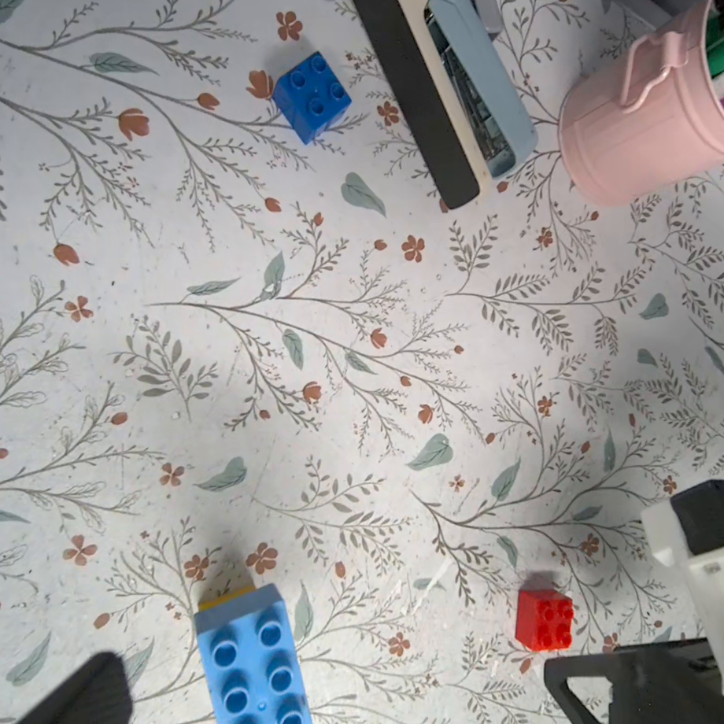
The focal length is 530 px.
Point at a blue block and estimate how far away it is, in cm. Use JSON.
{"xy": [245, 638], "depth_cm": 18.9}
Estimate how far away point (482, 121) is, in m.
0.327
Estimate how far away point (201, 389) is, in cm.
29.3
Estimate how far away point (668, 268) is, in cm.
43.2
